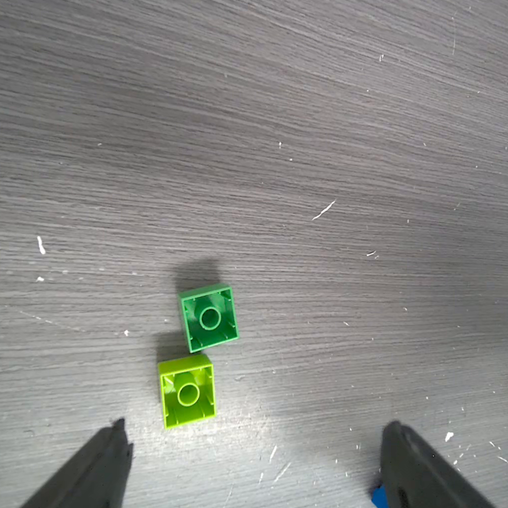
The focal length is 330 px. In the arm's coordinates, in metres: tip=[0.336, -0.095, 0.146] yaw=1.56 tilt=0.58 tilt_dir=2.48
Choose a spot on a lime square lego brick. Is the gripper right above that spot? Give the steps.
Lime square lego brick: pixel (188, 399)
Where the gripper would land: (174, 337)
Offset right in the image ≈ 0.005 m
Offset up in the image ≈ -0.032 m
Image right, in the arm's axes = (cos(yaw), sin(yaw)) = (cos(1.56), sin(1.56)) = (0.011, 1.000)
Image up, in the arm's axes = (-sin(yaw), cos(yaw)) = (-1.000, 0.011)
Move = offset right · image right + offset up · image up = 0.005 · (0.011, 1.000) + (-0.032) · (-1.000, 0.011) = (0.032, 0.005) m
Goal = tip + move = (0.336, -0.095) + (0.032, 0.005) = (0.368, -0.090) m
Length of the move = √(0.032² + 0.005²) = 0.032 m
Lined up (within 0.02 m)? 0.032 ≥ 0.02, so no
